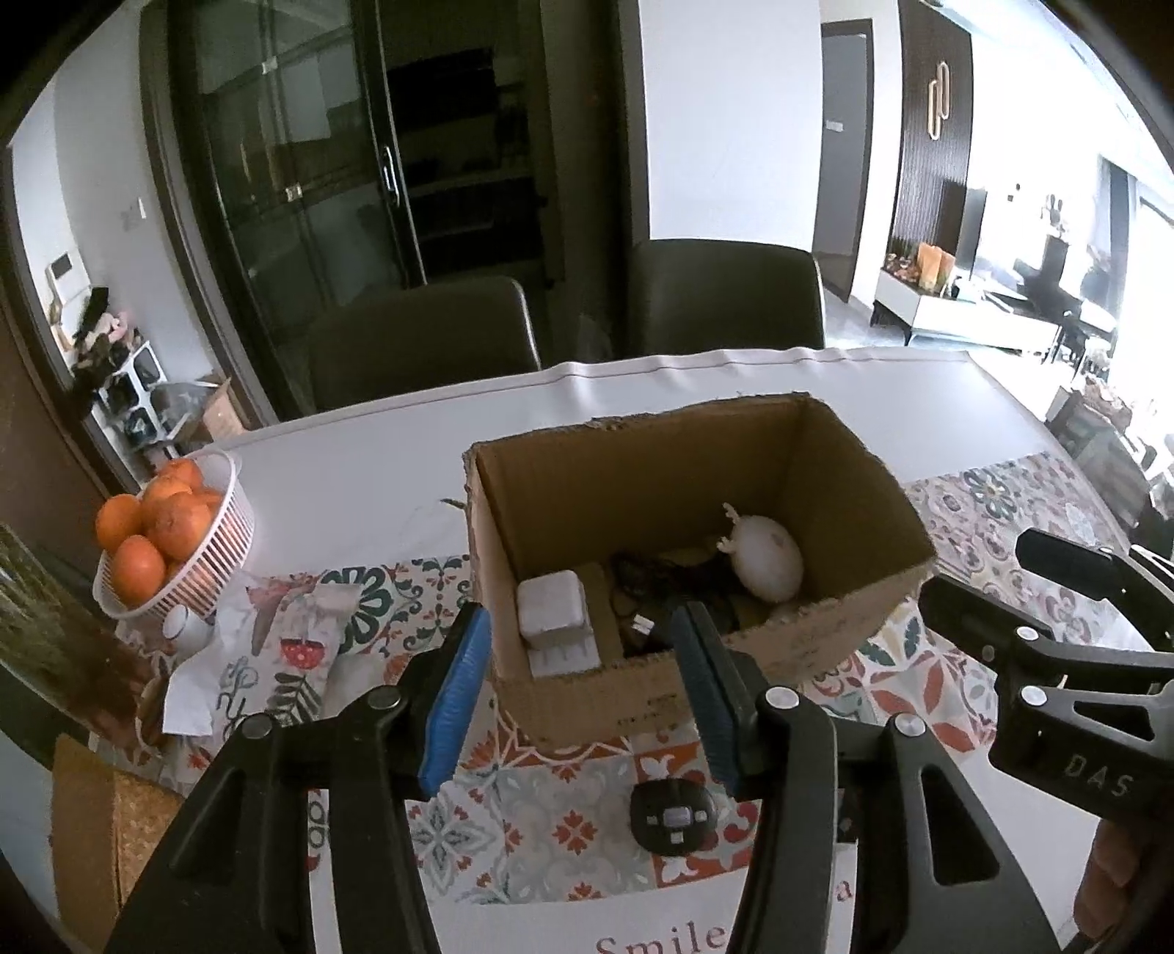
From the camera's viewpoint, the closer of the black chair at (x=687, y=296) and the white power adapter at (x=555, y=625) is the white power adapter.
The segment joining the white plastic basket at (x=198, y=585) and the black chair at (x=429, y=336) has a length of 17.9 inches.
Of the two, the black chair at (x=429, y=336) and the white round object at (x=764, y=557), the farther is the black chair.
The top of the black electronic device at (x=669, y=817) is 1.1 inches above the work surface.
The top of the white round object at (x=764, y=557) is 2.5 inches above the work surface.
